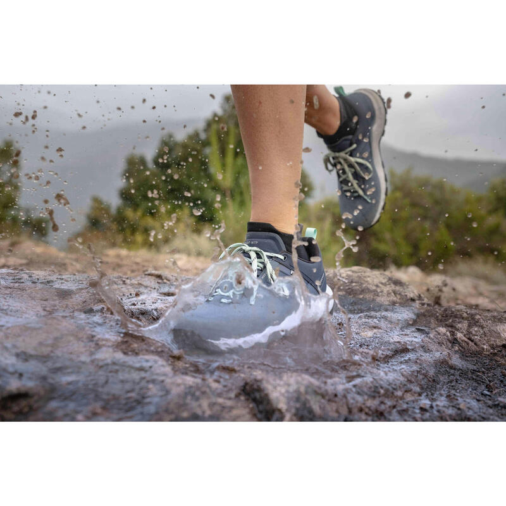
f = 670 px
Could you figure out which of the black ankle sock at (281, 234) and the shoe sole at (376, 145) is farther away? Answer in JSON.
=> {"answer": "shoe sole"}
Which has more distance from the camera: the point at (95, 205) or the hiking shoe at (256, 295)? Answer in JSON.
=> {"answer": "point at (95, 205)"}
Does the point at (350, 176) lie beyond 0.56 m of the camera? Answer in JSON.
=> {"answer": true}
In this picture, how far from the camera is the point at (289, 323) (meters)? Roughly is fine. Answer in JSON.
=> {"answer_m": 0.88}
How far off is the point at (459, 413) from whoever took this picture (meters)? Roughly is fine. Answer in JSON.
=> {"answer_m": 0.77}
